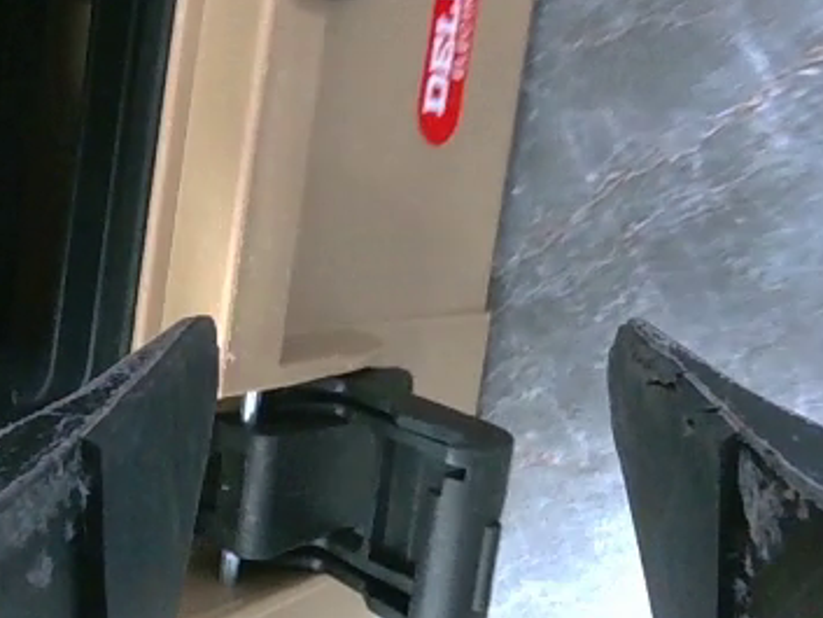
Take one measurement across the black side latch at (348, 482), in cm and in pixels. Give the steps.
Real size ≈ 6.8 cm
Opposite edges: (234, 406), (490, 577)
Apparent size = √((490 - 234)² + (577 - 406)²) = 308 px
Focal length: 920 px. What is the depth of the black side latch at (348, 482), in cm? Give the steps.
Distance from the camera = focal length · real size / apparent size = 920 · 6.8 / 308 = 20.3 cm
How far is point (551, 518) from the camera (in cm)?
33.3
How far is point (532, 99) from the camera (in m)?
0.341
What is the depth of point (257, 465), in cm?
20.5
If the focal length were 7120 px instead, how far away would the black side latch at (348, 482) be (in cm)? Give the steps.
Distance from the camera = focal length · real size / apparent size = 7120 · 6.8 / 308 = 157.2 cm
